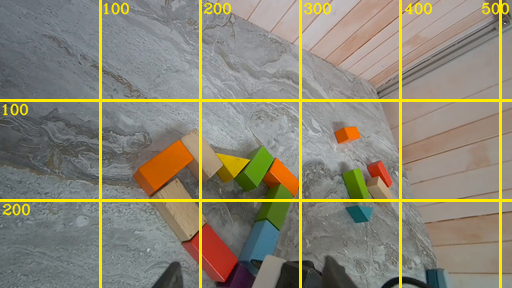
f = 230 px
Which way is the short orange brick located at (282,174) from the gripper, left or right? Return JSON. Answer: {"result": "right"}
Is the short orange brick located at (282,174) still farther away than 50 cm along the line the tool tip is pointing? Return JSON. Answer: {"result": false}
